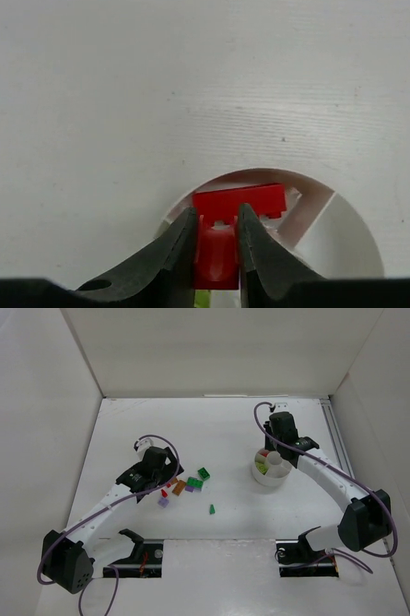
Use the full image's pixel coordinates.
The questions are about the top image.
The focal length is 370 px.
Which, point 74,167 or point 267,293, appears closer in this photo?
point 267,293

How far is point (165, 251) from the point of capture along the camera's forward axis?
0.313ft

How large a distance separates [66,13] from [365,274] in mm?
338

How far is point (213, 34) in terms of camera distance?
31.6 cm

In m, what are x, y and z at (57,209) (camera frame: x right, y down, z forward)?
(-0.123, 0.047, 0.313)

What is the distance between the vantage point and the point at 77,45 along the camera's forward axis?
321 millimetres

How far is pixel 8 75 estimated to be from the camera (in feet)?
1.05

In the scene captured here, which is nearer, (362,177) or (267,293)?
(267,293)

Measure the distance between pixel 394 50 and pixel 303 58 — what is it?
8.0 centimetres

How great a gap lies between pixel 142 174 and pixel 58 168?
0.232 feet

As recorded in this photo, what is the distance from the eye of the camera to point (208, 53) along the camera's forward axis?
0.32 metres

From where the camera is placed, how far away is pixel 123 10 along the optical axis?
1.052 ft

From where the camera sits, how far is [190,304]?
4.95 inches

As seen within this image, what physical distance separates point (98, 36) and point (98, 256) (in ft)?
0.61

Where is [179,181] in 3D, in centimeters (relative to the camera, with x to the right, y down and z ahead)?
(-2.1, 2.3, 31.0)

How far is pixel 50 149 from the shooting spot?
1.037ft
